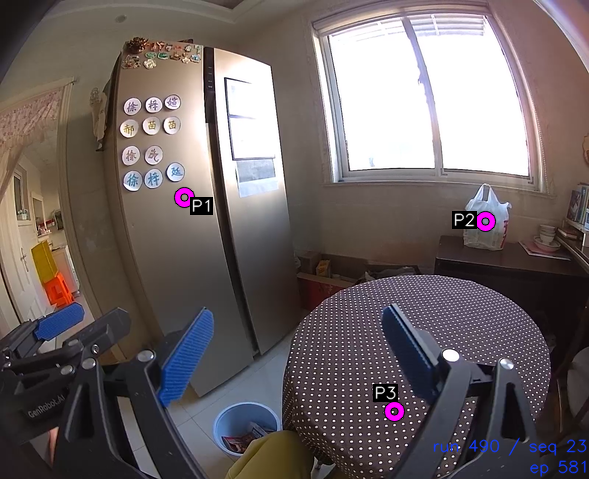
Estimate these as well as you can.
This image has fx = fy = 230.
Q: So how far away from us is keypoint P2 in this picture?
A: I'd say 794 mm.
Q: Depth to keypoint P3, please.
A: The camera is 233 mm from keypoint P3.
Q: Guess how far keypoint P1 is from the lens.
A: Approximately 800 mm.
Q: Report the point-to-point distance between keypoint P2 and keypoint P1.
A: They're about 1334 mm apart.
